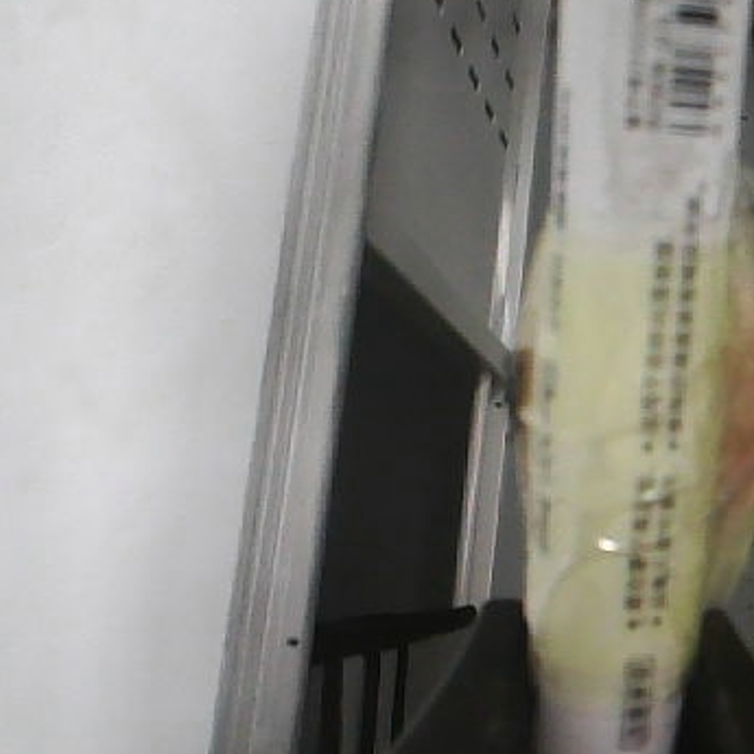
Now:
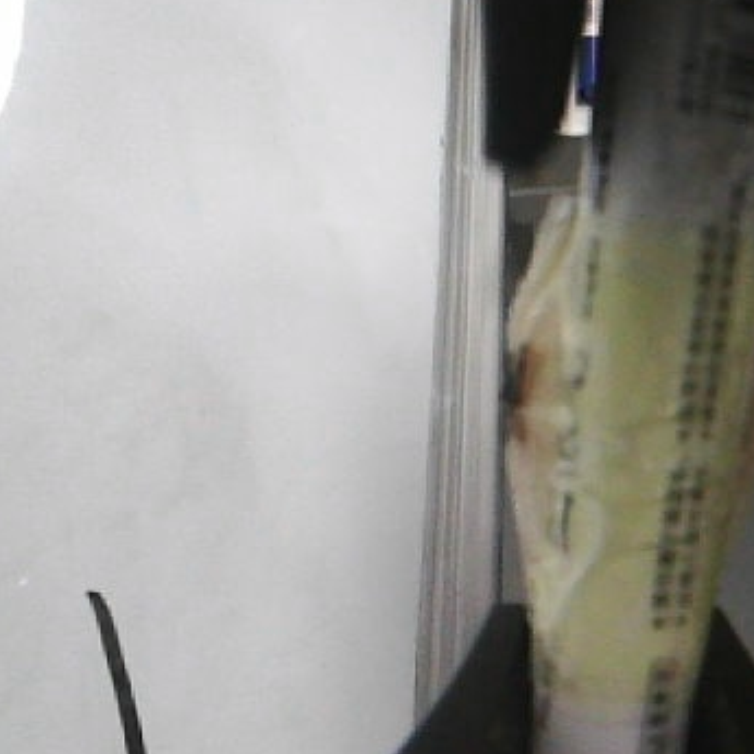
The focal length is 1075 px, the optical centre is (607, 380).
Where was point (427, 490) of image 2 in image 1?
[313, 70]
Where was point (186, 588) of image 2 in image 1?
[65, 114]
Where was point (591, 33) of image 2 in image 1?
moved
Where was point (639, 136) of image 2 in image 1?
moved
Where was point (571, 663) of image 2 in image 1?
moved
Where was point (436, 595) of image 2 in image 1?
[313, 169]
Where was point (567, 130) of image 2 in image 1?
moved
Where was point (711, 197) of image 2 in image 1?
moved
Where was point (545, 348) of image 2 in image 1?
moved
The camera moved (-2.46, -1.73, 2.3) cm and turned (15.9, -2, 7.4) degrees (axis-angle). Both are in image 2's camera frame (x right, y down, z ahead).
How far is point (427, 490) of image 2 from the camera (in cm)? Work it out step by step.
In image 1: (313, 70)
Lens distortion: small
Corrected for the turn = (313, 70) rotated by (-15.9, 2, -7.4) degrees = (346, 413)
Disparity in x = 346 − 427 = -81 px
Pixels from centre = 346 − 607 = -261 px
Depth = (focal length × move right − pixels from centre × move ahead) / disparity = (1075 × (-2.46) − (-261) × 2.3) / (-81) = (-2644.5 − (-600.3)) / (-81) = -2044.2 / (-81) = 25.2 cm
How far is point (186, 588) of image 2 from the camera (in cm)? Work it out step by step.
In image 1: (65, 114)
Lens distortion: small
Corrected for the turn = (65, 114) rotated by (-15.9, 2, -7.4) degrees = (112, 485)
Disparity in y = 485 − 588 = -103 px
Pixels from centre = 485 − 380 = 105 px
Depth = (focal length × move down − pixels from centre × move ahead) / disparity = (1075 × (-1.73) − 105 × 2.3) / (-103) = (-1859.75 − 241.5) / (-103) = -2101.25 / (-103) = 20.4 cm
